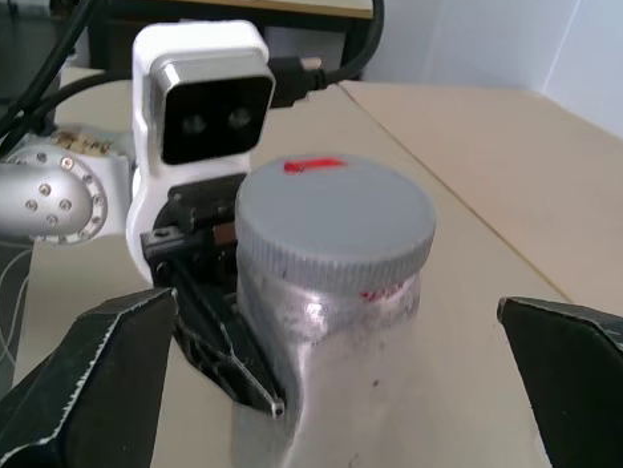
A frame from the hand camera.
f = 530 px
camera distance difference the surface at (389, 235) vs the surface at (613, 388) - 5.3 cm.
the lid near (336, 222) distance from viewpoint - 12.6 cm.
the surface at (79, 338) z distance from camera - 7.0 cm.
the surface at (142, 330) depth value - 8.1 cm.
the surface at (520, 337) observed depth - 9.7 cm.
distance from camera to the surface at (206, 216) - 18.9 cm.
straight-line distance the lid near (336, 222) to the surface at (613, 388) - 7.0 cm.
